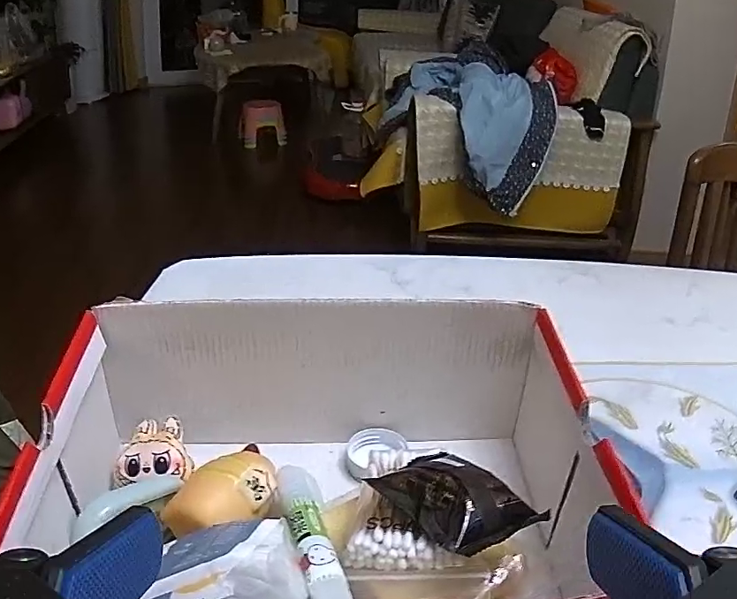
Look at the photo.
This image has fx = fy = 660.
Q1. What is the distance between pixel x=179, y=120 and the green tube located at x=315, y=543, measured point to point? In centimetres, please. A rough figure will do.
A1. about 380 centimetres

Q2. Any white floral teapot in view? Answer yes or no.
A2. no

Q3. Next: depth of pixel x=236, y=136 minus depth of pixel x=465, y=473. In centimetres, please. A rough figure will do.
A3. about 315 centimetres

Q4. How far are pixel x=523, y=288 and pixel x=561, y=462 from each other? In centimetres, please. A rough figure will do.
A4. about 32 centimetres

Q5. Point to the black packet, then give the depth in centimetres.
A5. x=454, y=504, 28 centimetres

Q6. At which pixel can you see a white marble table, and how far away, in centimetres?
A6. x=693, y=312, 62 centimetres

